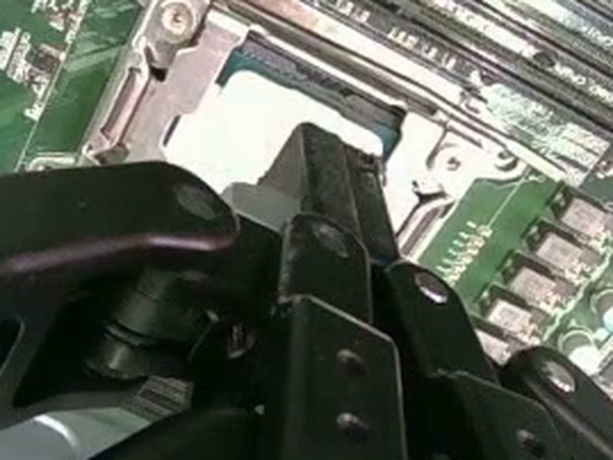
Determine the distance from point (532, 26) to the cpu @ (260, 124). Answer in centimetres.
6.3 centimetres
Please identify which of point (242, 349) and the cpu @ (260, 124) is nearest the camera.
point (242, 349)
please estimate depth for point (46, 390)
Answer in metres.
0.101 metres
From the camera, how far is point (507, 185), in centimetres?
21.9 centimetres
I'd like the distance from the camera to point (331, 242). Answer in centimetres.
12.2 centimetres
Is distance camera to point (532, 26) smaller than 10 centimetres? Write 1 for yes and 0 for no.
0
